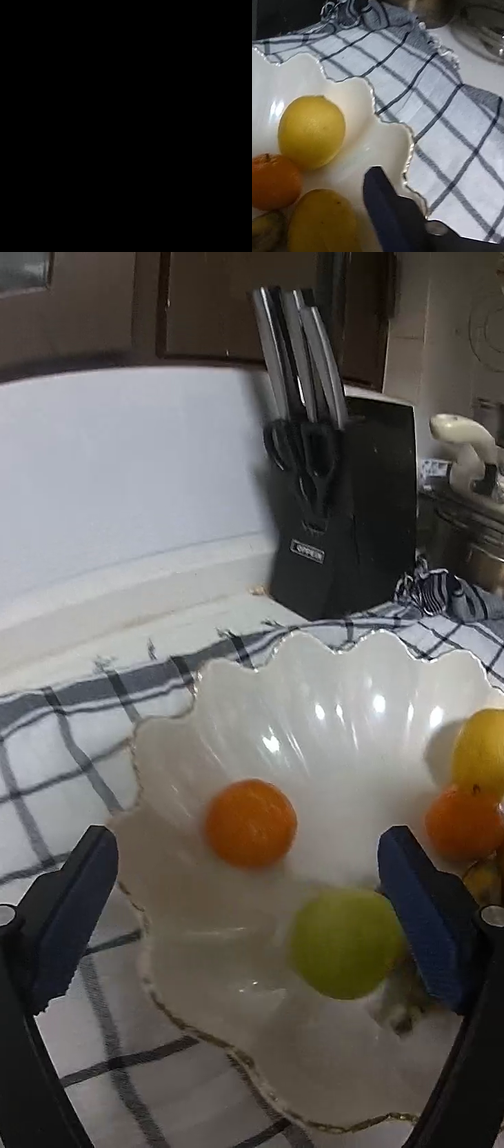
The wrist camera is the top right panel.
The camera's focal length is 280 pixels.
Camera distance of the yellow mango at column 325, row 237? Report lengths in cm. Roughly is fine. 16 centimetres
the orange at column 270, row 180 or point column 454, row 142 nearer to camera The orange at column 270, row 180
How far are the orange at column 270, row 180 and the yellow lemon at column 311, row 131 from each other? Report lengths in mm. 47 millimetres
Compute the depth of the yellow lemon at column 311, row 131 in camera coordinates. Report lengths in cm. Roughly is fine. 21 centimetres
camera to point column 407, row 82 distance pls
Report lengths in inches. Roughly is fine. 14 inches
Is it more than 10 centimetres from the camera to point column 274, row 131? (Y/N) Y
